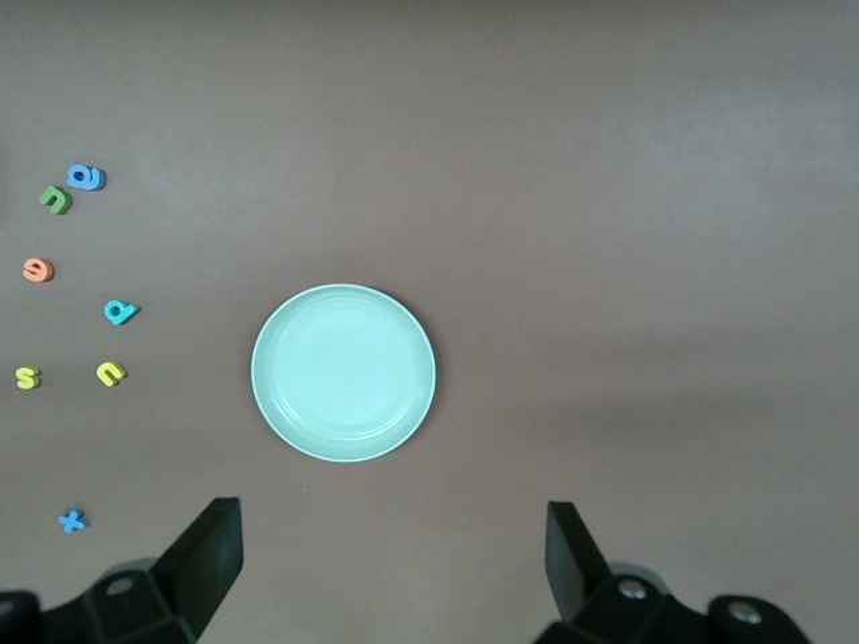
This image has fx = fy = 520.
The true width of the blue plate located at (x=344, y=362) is 20.0 centimeters.
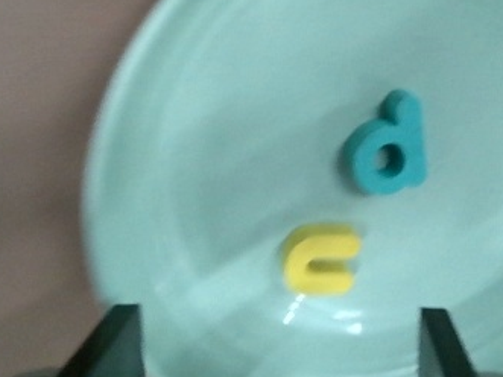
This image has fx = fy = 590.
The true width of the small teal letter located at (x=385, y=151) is 2.5 centimeters.
